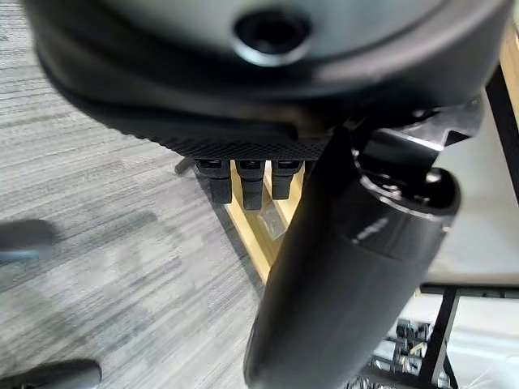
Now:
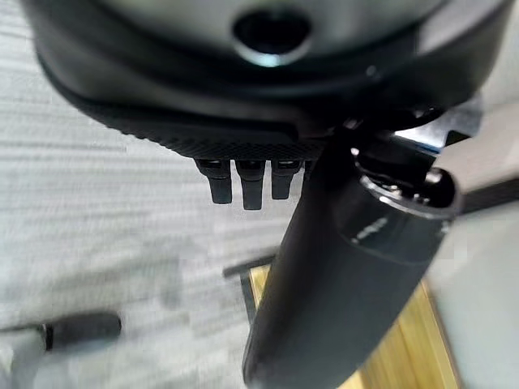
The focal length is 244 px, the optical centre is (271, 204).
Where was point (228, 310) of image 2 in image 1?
[196, 206]
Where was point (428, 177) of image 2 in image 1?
on the gripper
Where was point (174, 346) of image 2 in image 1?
[156, 242]
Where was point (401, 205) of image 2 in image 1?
on the gripper
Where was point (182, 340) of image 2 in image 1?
[162, 237]
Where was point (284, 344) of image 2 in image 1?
on the gripper
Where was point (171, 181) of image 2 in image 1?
hidden
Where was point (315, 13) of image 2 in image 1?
on the gripper
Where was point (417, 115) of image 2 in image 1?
on the gripper
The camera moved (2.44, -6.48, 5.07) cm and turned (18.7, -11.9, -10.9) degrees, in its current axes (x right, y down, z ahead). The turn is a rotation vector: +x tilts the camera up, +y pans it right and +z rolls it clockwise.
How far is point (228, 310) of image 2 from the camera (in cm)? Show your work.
Match in image 1: (196, 206)
Lens distortion: small
Without the rotation = (196, 206) rotated by (-18.7, 11.9, 10.9) degrees = (240, 277)
Disparity in y = 277 − 310 = -33 px
Pixels from centre = 277 − 204 = 73 px
Depth = (focal length × move down − pixels from centre × move ahead) / disparity = (244 × (-6.48) − 73 × 5.07) / (-33) = (-1581.12 − 370.11) / (-33) = -1951.23 / (-33) = 59.1 cm
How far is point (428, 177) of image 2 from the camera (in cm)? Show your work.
Match in image 1: it moves with the camera, so can't triangulate
Depth by eye ≈ 5.3 cm
